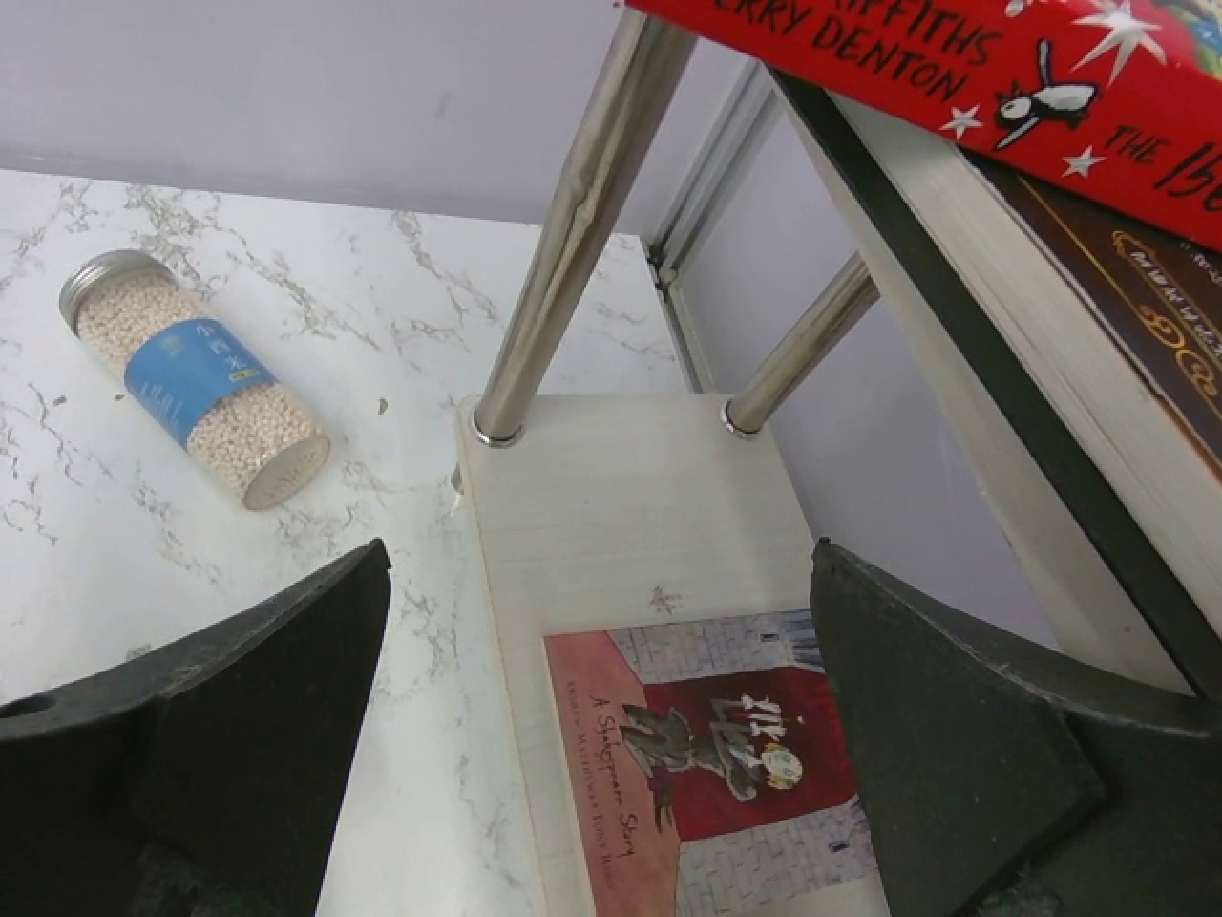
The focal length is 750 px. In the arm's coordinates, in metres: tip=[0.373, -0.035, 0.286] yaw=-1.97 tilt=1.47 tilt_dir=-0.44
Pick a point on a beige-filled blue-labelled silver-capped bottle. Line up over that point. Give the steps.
Beige-filled blue-labelled silver-capped bottle: pixel (149, 329)
Going straight down, the gripper lands at: (425, 802)
Gap right in the picture ≈ -0.175 m
Gap up in the picture ≈ 0.206 m
Picture right, in the arm's axes = (cos(yaw), sin(yaw)) = (cos(-1.97), sin(-1.97)) = (-0.389, -0.921)
Picture up, in the arm's axes = (-sin(yaw), cos(yaw)) = (0.921, -0.389)
Move = gap right · picture right + gap up · picture up = -0.175 · (-0.389, -0.921) + 0.206 · (0.921, -0.389) = (0.258, 0.081) m
Target = tip + move = (0.373, -0.035) + (0.258, 0.081) = (0.631, 0.046) m
Distance to move = √(0.258² + 0.081²) = 0.270 m
Already lined up (within 0.02 m)? 0.270 ≥ 0.02, so no
